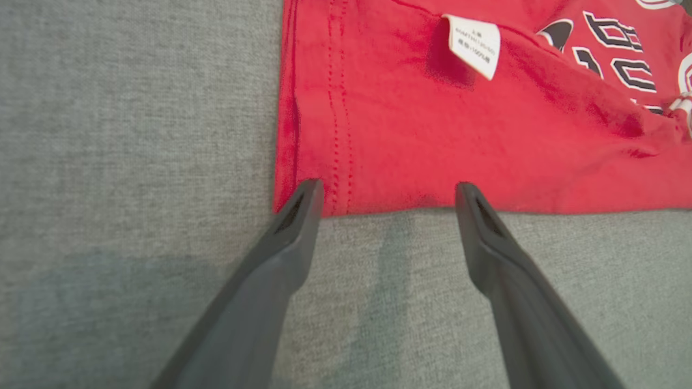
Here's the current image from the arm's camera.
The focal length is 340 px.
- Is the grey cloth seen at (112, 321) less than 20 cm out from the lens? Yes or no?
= Yes
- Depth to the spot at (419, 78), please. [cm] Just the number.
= 13.5
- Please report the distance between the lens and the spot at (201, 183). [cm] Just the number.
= 9.6
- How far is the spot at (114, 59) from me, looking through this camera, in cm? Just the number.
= 9.3
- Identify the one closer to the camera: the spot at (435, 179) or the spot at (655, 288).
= spot at (435, 179)
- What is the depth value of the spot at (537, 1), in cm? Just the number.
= 17.3
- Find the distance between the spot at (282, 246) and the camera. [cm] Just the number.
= 8.1
